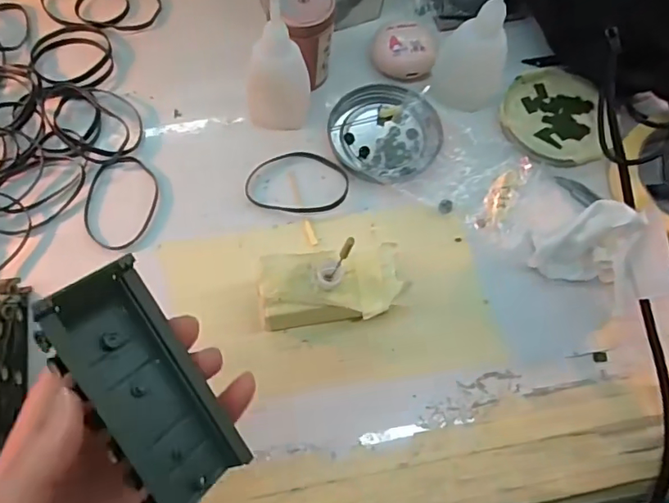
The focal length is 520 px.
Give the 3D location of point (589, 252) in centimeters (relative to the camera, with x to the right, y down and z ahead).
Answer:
(15.8, 0.1, 33.9)

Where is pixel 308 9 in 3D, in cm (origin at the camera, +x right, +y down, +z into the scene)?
(-1.8, -15.8, 34.1)

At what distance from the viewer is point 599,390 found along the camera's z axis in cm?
31.5

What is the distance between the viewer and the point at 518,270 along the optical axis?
341 millimetres

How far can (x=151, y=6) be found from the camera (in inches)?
16.22

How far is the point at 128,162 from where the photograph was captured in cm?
35.5

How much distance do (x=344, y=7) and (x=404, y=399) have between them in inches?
11.57

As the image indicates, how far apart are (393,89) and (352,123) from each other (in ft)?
0.123

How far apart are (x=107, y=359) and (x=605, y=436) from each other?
0.894 feet

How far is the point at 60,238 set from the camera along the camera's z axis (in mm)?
328

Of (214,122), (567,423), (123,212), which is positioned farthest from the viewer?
(214,122)

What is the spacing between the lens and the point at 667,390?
0.306m

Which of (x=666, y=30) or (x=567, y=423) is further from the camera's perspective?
(x=666, y=30)

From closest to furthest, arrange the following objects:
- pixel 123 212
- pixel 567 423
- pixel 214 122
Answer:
pixel 567 423 < pixel 123 212 < pixel 214 122

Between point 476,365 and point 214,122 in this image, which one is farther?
point 214,122

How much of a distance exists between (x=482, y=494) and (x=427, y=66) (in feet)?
0.942

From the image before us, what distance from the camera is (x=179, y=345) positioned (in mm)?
206

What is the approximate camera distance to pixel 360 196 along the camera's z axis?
0.353m

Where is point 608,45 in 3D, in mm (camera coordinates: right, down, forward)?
(180, -136, 361)

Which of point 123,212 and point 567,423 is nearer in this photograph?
point 567,423

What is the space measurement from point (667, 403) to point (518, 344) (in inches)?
3.21

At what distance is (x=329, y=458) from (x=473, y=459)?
82 mm

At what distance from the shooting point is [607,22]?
14.25 inches
